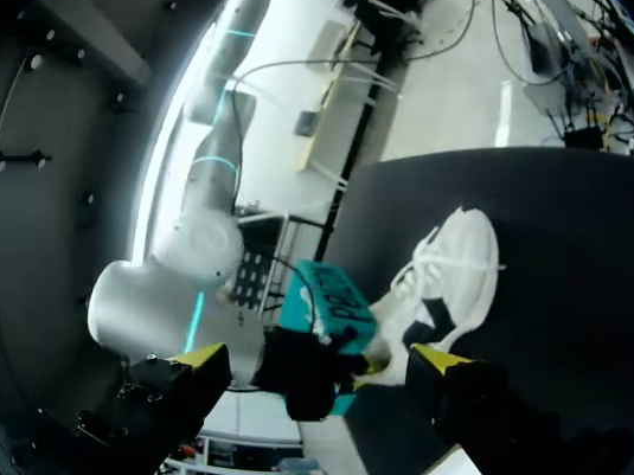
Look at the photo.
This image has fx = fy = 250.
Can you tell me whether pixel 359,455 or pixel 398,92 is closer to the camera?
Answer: Pixel 359,455
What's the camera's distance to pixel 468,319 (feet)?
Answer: 0.8 ft
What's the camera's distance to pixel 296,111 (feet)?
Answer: 9.8 ft
